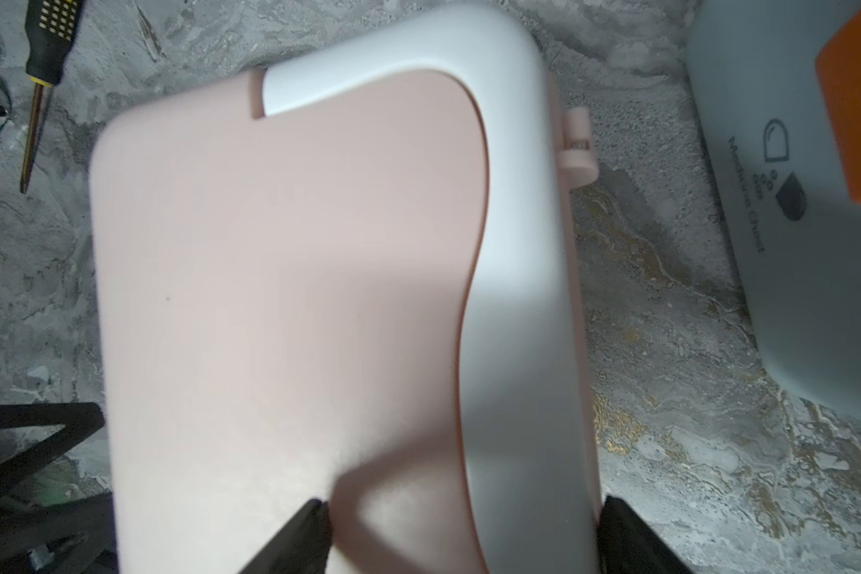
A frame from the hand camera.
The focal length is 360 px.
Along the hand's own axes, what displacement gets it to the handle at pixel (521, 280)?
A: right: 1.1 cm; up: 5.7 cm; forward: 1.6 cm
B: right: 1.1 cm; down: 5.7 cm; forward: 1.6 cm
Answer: A: right: 1.1 cm; up: 5.7 cm; forward: 1.6 cm
